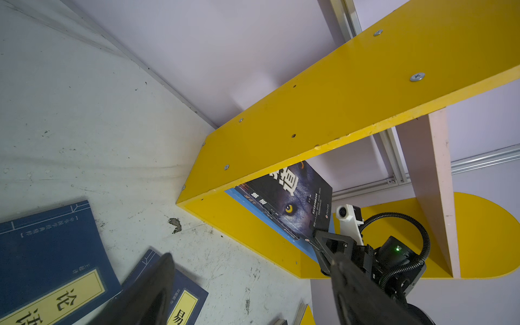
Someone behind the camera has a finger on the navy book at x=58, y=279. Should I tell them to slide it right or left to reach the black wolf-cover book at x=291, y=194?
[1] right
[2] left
[1] right

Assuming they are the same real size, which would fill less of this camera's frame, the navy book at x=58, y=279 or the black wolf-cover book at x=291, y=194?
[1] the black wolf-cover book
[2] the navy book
[1] the black wolf-cover book

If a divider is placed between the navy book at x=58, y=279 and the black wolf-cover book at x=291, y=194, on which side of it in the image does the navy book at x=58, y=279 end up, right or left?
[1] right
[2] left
[2] left

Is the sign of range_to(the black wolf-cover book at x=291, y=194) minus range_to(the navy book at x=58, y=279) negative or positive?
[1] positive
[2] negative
[1] positive

